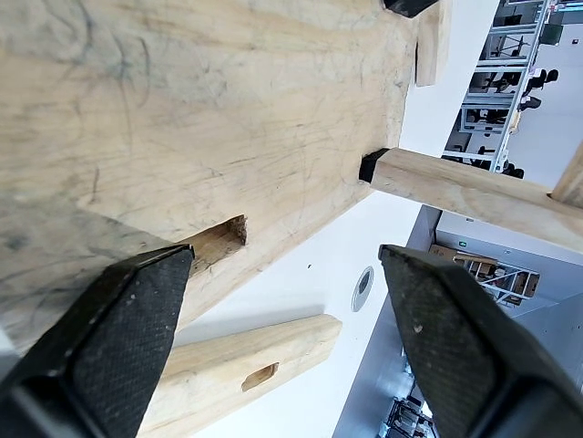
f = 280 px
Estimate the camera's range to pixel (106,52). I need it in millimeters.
Approx. 60 mm

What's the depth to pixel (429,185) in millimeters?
Approx. 168 mm

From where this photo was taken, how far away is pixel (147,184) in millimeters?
Approx. 77 mm

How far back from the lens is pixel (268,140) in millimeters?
Approx. 104 mm

